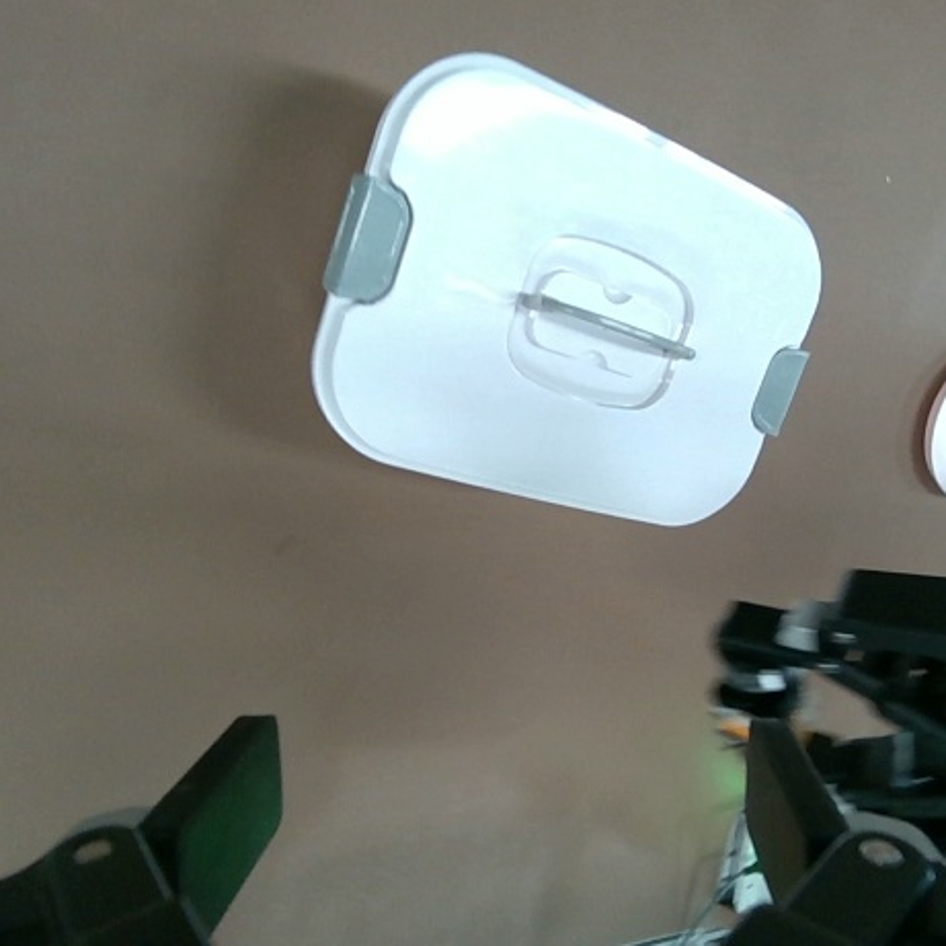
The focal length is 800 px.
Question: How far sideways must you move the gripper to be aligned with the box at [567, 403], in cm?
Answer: right: 1.3 cm

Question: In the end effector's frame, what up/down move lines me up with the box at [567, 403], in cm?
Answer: up: 6.9 cm

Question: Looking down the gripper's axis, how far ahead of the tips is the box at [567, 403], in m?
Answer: 0.353 m

